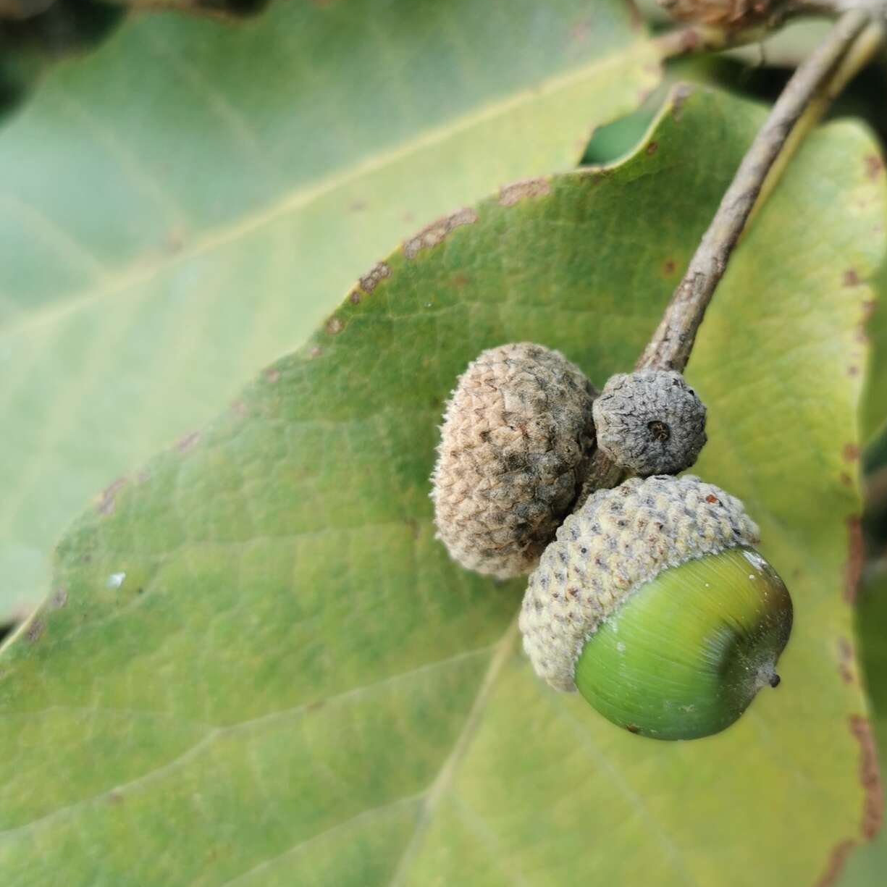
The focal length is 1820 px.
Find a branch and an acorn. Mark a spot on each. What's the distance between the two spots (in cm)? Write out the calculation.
Branch: pixel (749, 194), depth ~ 13.8 cm
Acorn: pixel (659, 609), depth ~ 12.3 cm
Difference in the image plane ~ 3.1 cm
Depth difference = 13.8 - 12.3 = 1.5 cm
Total distance = sqrt(difference in the image plane**2 + depth difference**2) = sqrt(3.1**2 + 1.5**2) = 3.4 cm
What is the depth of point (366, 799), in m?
0.143
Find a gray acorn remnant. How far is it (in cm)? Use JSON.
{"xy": [650, 422], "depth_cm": 12.7}
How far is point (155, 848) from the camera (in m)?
0.138
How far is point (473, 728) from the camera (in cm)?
14.6
